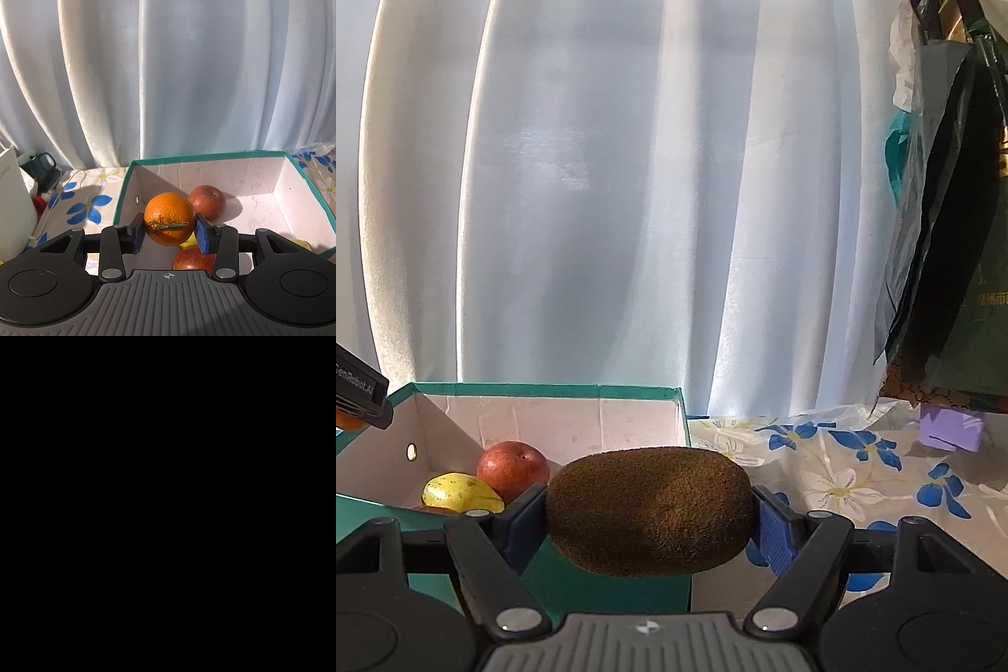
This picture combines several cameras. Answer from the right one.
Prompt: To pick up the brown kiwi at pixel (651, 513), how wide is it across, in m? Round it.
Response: 0.04 meters.

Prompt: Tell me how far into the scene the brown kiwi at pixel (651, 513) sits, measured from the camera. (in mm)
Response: 113 millimeters.

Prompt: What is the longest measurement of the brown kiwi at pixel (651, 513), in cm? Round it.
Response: 6 centimeters.

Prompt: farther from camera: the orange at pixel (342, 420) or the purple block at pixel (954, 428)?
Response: The purple block.

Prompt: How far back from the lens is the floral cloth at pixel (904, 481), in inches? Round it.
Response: 17 inches.

